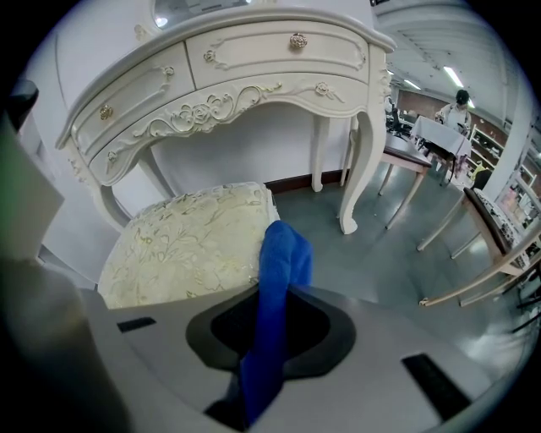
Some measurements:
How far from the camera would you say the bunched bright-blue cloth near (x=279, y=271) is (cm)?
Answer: 9.8
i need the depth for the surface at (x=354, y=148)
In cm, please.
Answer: 41.5
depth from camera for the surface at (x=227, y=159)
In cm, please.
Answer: 66.3
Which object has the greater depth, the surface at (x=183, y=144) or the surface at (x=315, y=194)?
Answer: surface at (x=315, y=194)
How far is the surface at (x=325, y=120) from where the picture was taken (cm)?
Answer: 50.0
